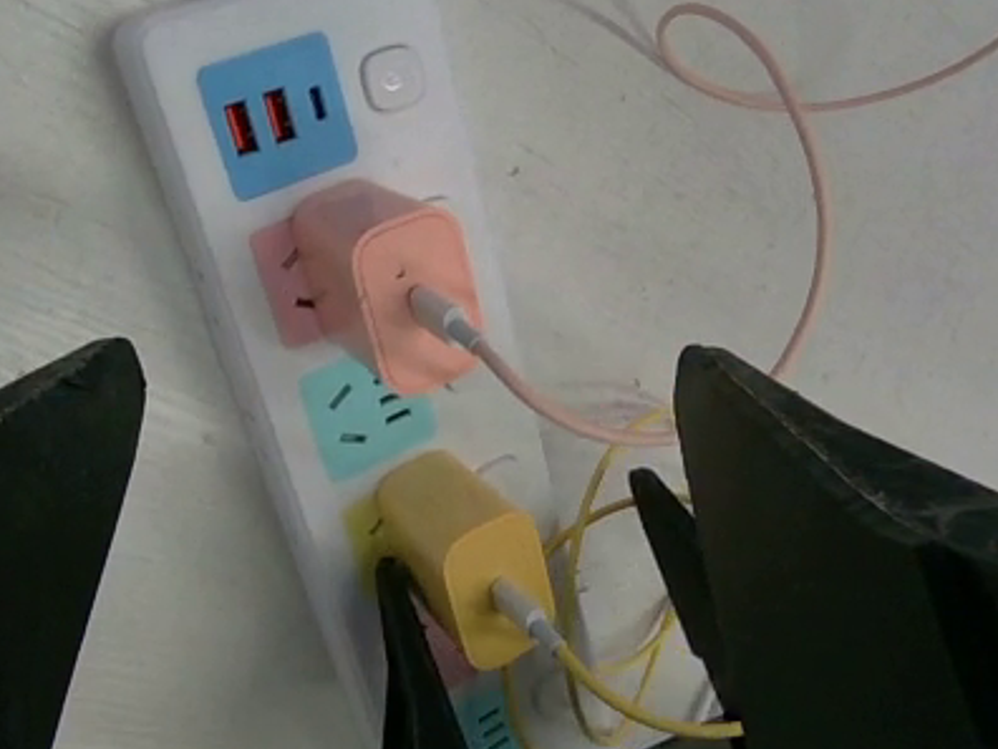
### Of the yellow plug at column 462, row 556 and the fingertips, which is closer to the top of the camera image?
the fingertips

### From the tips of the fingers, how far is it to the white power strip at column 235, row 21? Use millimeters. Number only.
125

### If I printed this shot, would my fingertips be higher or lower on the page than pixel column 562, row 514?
higher

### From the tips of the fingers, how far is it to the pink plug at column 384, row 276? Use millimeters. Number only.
71

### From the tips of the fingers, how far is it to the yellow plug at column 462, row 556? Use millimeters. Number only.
113

